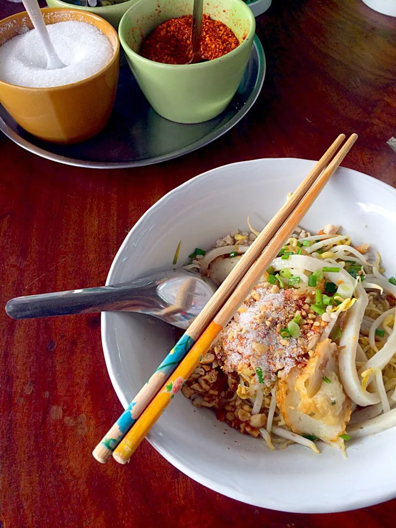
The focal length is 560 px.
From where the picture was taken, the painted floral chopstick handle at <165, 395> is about 29.6 cm away.
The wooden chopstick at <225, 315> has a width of 0.8 cm.
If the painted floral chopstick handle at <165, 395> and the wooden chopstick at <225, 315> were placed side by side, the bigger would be the wooden chopstick.
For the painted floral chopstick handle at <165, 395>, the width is 0.8 cm.
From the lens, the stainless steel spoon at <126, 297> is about 33.7 cm away.
